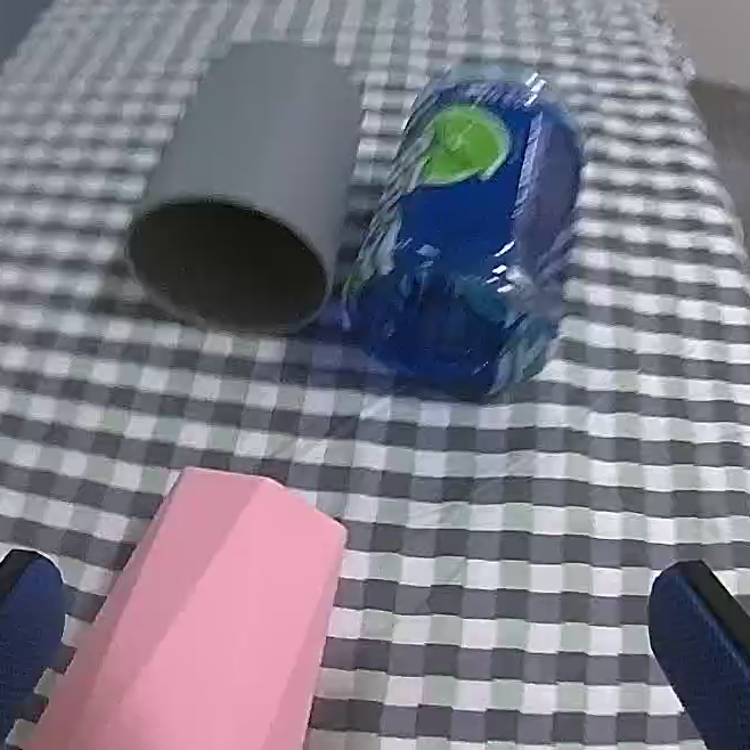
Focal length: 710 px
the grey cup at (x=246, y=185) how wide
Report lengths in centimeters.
6.5 centimeters.

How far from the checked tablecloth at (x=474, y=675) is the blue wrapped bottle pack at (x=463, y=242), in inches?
5.0 inches.

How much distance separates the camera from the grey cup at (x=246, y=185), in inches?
8.1 inches.

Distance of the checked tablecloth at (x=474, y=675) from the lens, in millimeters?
192 millimeters.

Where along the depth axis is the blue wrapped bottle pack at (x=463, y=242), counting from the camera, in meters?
0.199 meters.

